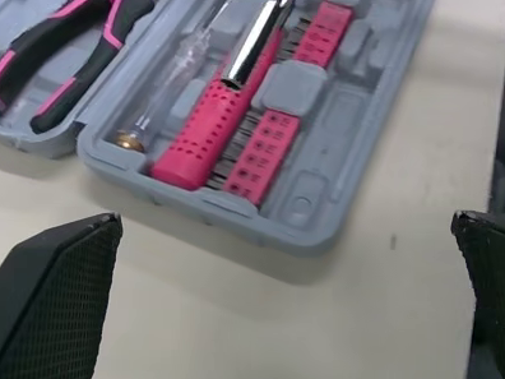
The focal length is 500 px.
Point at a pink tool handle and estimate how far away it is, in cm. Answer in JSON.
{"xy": [188, 161], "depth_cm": 20.4}
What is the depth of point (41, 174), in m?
0.233
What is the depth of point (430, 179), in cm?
21.1
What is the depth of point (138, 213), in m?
0.216
